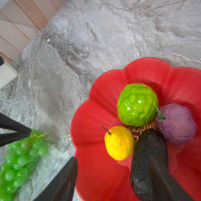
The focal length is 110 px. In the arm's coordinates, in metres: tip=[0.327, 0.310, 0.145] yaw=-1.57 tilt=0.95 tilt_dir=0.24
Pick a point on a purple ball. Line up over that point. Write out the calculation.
Purple ball: pixel (176, 123)
Spot straight below the gripper: (132, 158)
Offset right in the image ≈ 0.073 m
Offset up in the image ≈ 0.042 m
Image right, in the arm's axes = (cos(yaw), sin(yaw)) = (cos(-1.57), sin(-1.57)) = (0.001, -1.000)
Image up, in the arm's axes = (-sin(yaw), cos(yaw)) = (1.000, 0.001)
Move = offset right × image right + offset up × image up = 0.073 × (0.001, -1.000) + 0.042 × (1.000, 0.001) = (0.042, -0.073) m
Goal = tip + move = (0.327, 0.310) + (0.042, -0.073) = (0.369, 0.237) m
Distance to move = √(0.042² + (-0.073)²) = 0.084 m
Lined up before moving (within 0.02 m)? 0.084 ≥ 0.02, so no
